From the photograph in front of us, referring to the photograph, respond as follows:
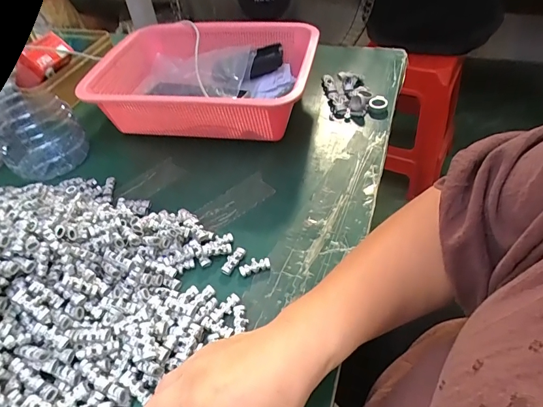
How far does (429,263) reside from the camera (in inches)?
11.84

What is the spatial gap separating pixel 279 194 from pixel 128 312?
8.01 inches

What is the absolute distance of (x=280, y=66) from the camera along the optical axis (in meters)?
0.554

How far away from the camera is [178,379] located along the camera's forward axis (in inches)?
9.89

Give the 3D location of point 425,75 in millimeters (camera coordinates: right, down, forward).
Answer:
(430, -359, 1075)

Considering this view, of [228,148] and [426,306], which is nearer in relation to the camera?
[426,306]

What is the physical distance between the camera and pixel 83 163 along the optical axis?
0.511m

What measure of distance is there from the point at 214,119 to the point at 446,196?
29.5 cm

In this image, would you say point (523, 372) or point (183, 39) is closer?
point (523, 372)

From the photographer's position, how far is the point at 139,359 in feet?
1.015

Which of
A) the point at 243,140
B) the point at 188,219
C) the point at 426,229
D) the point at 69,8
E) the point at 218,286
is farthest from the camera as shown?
the point at 69,8

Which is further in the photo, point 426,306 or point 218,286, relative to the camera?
point 218,286

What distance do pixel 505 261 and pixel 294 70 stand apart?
42.0cm

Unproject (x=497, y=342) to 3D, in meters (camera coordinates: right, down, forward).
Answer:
(0.118, 0.073, 0.200)

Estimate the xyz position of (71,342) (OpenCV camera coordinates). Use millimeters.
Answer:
(-166, 115, 319)

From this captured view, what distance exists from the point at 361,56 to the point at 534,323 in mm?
538

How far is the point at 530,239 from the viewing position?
0.227 metres

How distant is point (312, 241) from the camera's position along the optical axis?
396 millimetres

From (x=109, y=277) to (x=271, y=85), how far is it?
0.346 m

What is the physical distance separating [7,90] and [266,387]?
553mm

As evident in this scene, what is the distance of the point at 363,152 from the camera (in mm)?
480

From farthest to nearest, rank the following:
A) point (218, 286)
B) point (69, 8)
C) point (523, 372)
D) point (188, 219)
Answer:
point (69, 8) → point (188, 219) → point (218, 286) → point (523, 372)

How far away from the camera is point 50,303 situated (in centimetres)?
33.1
